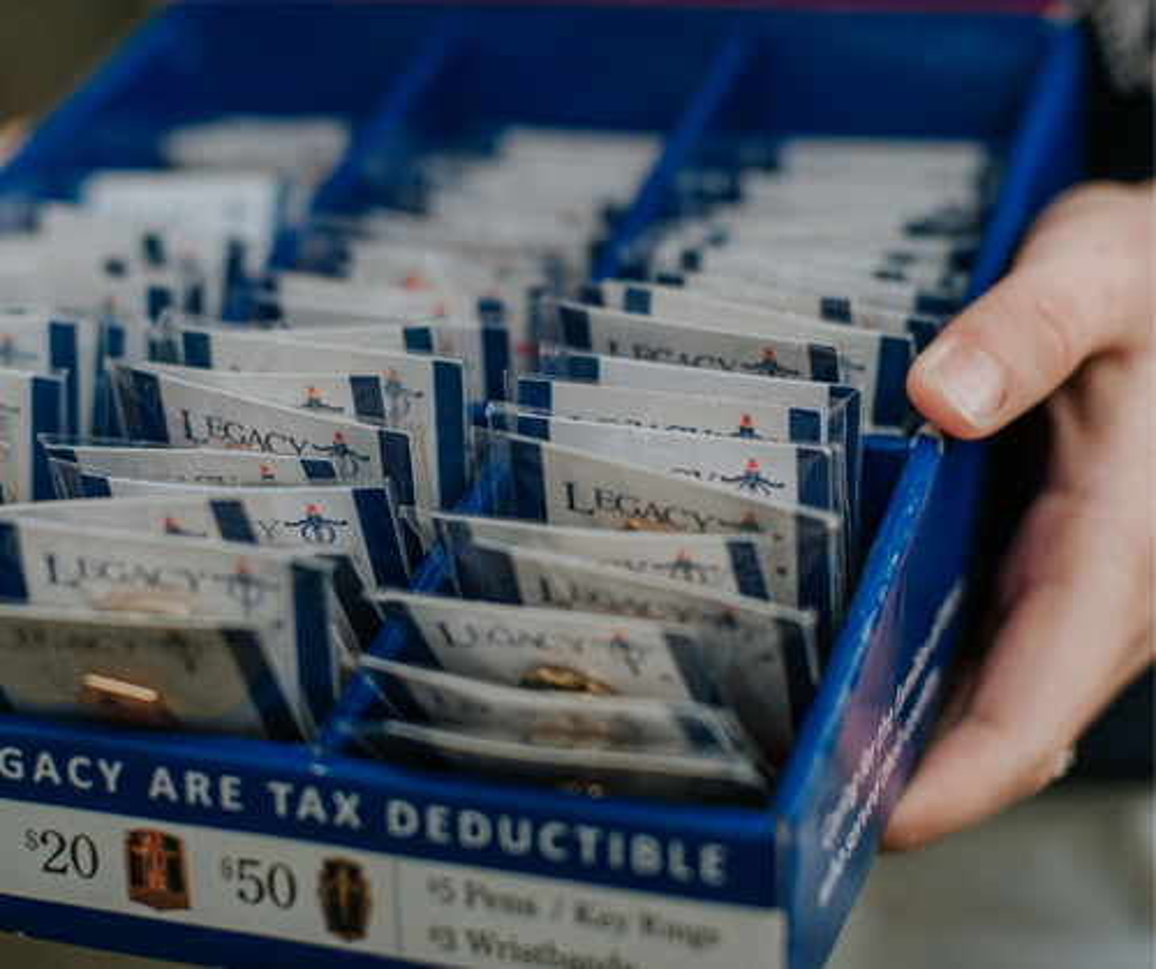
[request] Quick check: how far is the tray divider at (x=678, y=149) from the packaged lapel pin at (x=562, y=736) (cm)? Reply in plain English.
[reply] The Euclidean distance from the tray divider at (x=678, y=149) to the packaged lapel pin at (x=562, y=736) measures 24.3 cm.
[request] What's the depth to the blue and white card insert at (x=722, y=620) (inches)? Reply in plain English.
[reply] The blue and white card insert at (x=722, y=620) sits 11.8 in from the camera.
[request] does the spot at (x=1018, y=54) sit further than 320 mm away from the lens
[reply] Yes.
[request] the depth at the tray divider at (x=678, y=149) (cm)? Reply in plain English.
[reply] The tray divider at (x=678, y=149) has a depth from the camera of 49.1 cm.
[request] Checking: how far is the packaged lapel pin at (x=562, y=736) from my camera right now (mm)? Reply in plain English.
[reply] The packaged lapel pin at (x=562, y=736) sits 291 mm from the camera.
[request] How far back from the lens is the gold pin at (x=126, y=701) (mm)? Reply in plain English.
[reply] In camera coordinates, the gold pin at (x=126, y=701) has a depth of 305 mm.
